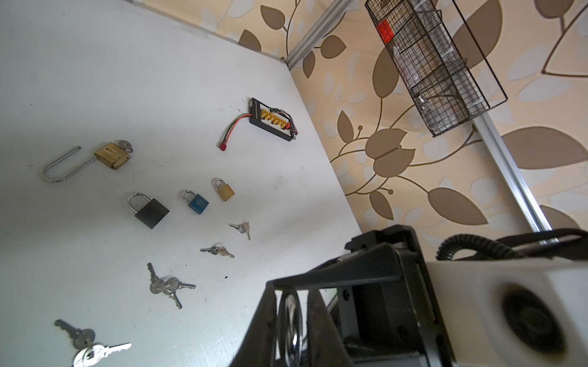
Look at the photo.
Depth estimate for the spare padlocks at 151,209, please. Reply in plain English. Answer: The spare padlocks at 151,209 sits about 293mm away.
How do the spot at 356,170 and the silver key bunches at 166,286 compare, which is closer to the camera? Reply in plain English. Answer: The silver key bunches at 166,286 is in front.
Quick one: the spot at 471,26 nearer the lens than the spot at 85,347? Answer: No
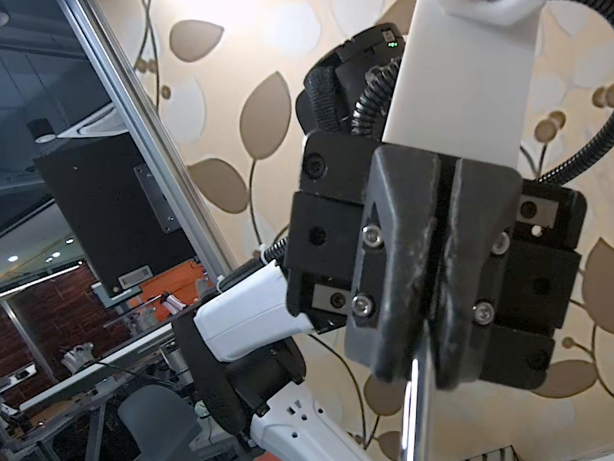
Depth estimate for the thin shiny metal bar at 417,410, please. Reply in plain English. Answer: The thin shiny metal bar at 417,410 sits about 101mm away.
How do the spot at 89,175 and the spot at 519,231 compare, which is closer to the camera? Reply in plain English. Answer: The spot at 519,231 is in front.
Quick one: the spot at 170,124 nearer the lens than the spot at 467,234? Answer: No
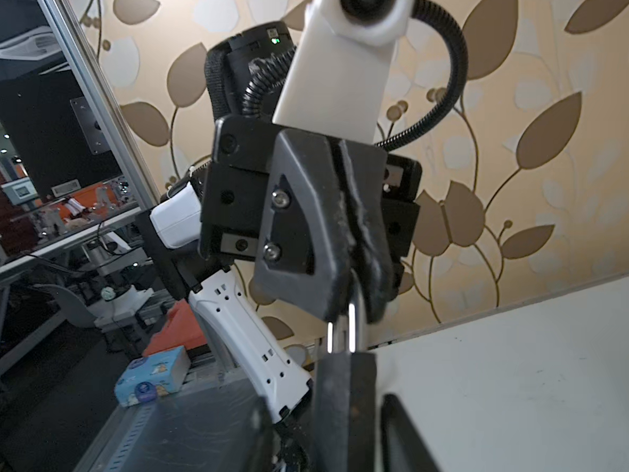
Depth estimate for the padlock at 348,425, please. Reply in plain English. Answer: The padlock at 348,425 sits about 80mm away.
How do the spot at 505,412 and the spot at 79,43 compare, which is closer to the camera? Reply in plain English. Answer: The spot at 505,412 is in front.
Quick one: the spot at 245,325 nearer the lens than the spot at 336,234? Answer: No
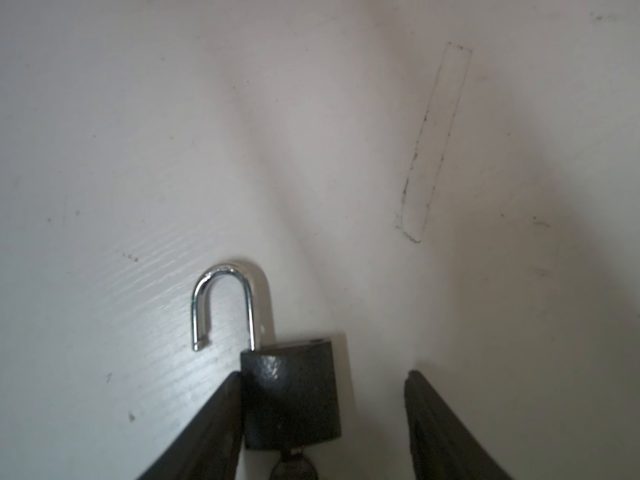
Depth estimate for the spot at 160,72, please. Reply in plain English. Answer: The spot at 160,72 sits about 123mm away.
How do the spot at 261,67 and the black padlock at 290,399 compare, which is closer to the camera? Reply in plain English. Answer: The black padlock at 290,399 is in front.
